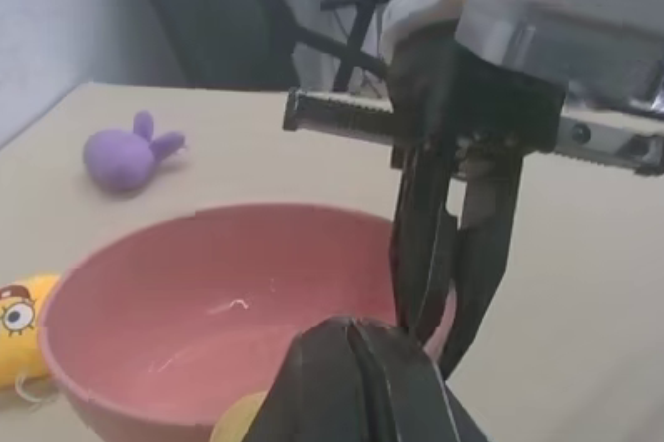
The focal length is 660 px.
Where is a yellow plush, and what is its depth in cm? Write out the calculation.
Pixel: (2, 339)
Edge pixels: (3, 388), (14, 282)
Apparent size = √((14 - 3)² + (388 - 282)²) = 107 px
Physical size ≈ 7.3 cm
Distance = focal length · physical size / apparent size = 660 · 7.3 / 107 = 45.0 cm
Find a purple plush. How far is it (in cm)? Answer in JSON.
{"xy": [127, 160], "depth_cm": 61.9}
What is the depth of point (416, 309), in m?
0.20
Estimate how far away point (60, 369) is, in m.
0.19
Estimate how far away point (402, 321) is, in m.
0.21
